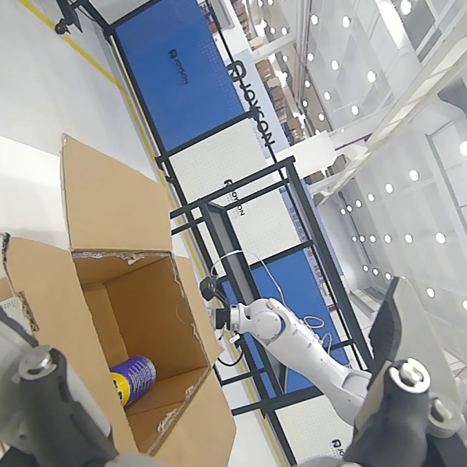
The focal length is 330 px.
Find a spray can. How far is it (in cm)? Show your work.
Position in the image: (134, 376)
Edge pixels: (125, 360), (142, 394)
Size in pixels = √((142 − 125)² + (394 − 360)²) = 38 px
True size ≈ 6.1 cm
Distance from the camera = focal length × true size / size in pixels = 330 × 6.1 / 38 = 53.0 cm
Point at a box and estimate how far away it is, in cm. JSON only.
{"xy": [109, 298], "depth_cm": 65.0}
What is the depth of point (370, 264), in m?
6.296
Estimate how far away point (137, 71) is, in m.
3.380
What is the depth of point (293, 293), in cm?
331.4
